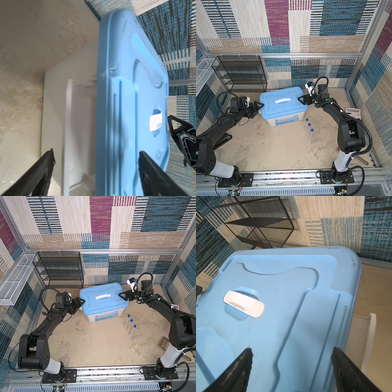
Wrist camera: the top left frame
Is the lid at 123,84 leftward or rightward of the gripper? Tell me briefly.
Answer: Going by the photo, right.
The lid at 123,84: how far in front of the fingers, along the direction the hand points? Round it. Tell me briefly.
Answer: About 0.04 m, forward only.
